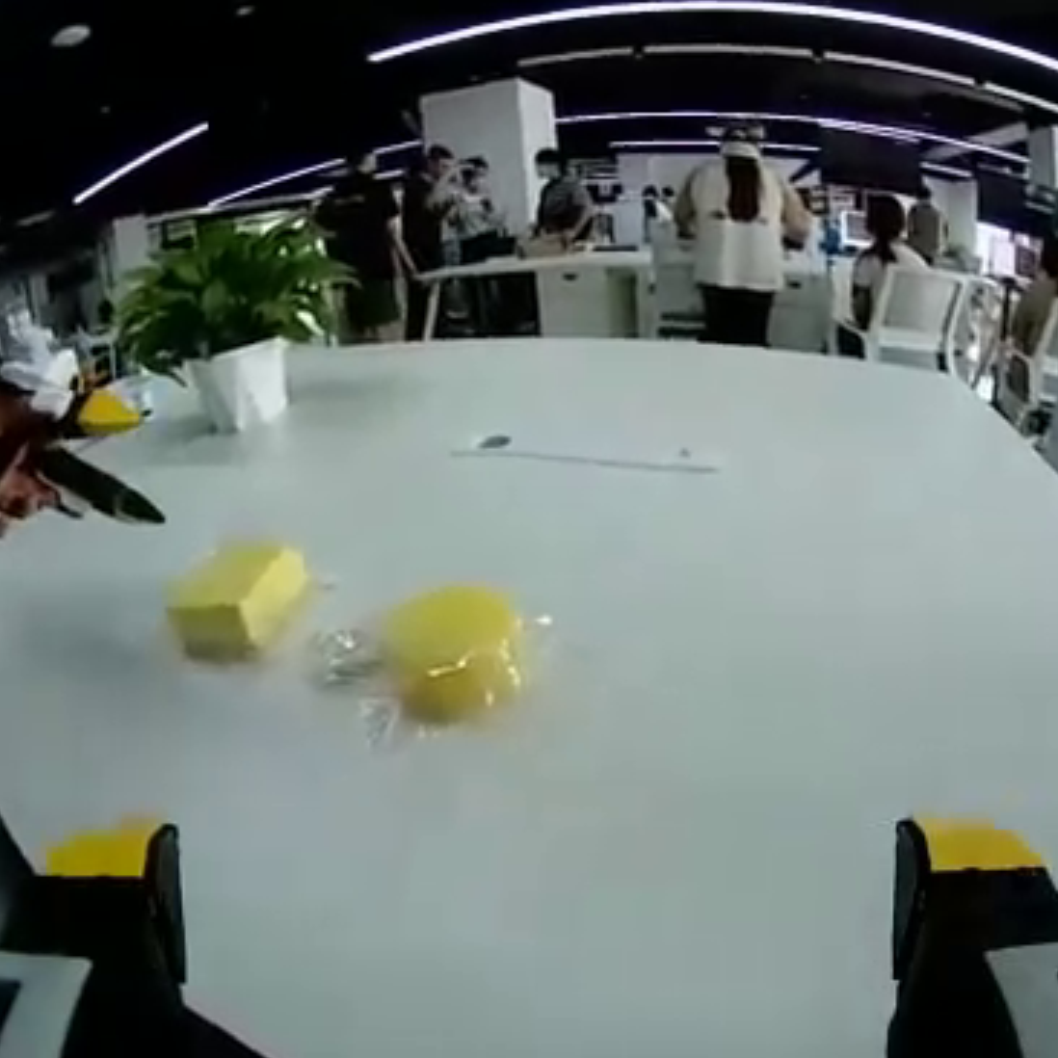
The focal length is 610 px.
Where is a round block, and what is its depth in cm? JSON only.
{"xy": [452, 651], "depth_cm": 31.7}
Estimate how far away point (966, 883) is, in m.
0.069
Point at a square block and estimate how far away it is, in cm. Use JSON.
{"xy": [241, 599], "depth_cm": 36.5}
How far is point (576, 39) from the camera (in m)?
3.624
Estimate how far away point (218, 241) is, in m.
0.687
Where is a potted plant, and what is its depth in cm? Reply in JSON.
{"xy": [229, 316], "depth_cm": 72.5}
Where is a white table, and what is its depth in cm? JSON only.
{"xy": [822, 663], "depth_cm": 33.2}
